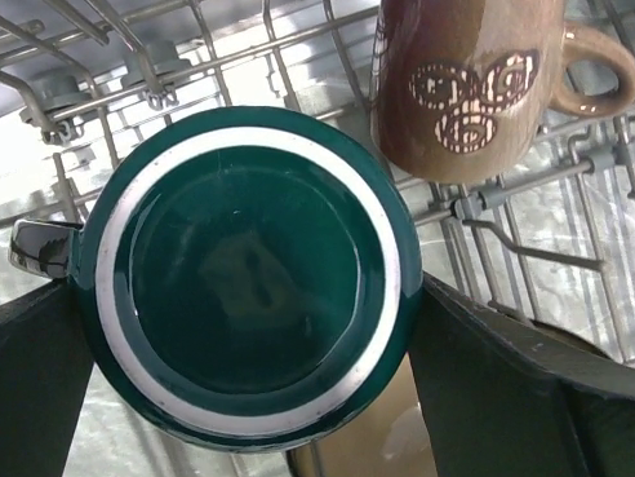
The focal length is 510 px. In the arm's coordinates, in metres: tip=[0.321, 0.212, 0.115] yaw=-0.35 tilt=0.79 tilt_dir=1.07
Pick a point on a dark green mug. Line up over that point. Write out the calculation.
Dark green mug: pixel (241, 266)
Going straight down, the gripper lands at: (253, 278)
Offset right in the picture ~ -0.005 m
Offset up in the picture ~ 0.007 m
Picture right, in the arm's axes = (cos(yaw), sin(yaw)) = (cos(-0.35), sin(-0.35)) = (0.939, -0.343)
Picture up, in the arm's axes = (-sin(yaw), cos(yaw)) = (0.343, 0.939)
Move = offset right * picture right + offset up * picture up = -0.005 * (0.939, -0.343) + 0.007 * (0.343, 0.939) = (-0.002, 0.008) m
New position = tip + move = (0.321, 0.212) + (-0.002, 0.008) = (0.319, 0.220) m
Distance to move = sqrt((-0.002)**2 + 0.008**2) = 0.008 m
Lined up already (within 0.02 m)? 0.008 < 0.02, so yes
